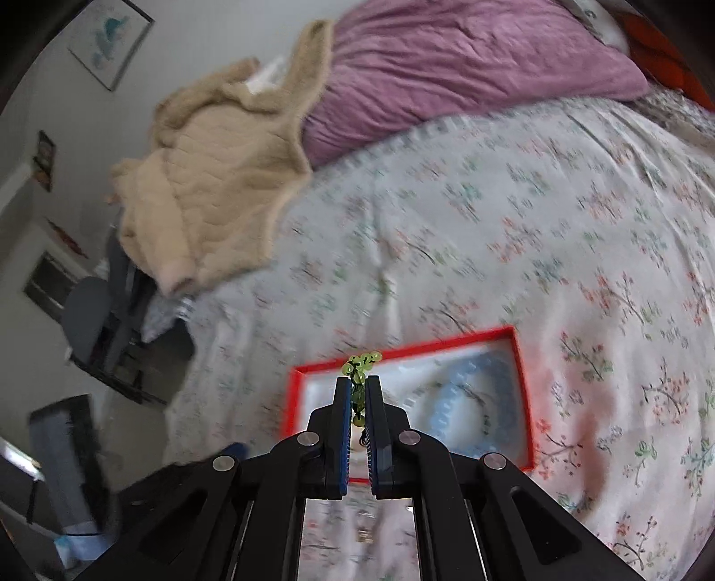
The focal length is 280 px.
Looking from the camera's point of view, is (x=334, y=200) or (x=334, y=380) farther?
(x=334, y=200)

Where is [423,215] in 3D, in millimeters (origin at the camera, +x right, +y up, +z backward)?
(74, 113, -296)

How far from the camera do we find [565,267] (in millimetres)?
195

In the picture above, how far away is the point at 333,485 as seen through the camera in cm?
6.5

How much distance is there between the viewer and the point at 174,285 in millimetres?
549

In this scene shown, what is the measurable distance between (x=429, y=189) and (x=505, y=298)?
0.160 meters

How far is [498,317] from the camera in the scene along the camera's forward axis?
216 mm

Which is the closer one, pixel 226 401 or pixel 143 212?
pixel 226 401

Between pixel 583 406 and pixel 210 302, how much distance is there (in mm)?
641

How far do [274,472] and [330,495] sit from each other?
0.70 inches

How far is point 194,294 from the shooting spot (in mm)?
639

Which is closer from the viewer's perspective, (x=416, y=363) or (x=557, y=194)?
(x=416, y=363)

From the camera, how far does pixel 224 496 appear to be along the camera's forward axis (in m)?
0.051

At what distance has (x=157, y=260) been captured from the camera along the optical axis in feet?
1.756

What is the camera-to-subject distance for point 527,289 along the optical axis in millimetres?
210

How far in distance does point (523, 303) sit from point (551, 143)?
223 mm

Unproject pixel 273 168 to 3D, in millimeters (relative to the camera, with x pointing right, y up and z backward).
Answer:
(-176, 300, -491)

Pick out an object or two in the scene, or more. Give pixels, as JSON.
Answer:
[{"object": "pale blue bead bracelet", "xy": [474, 402]}]
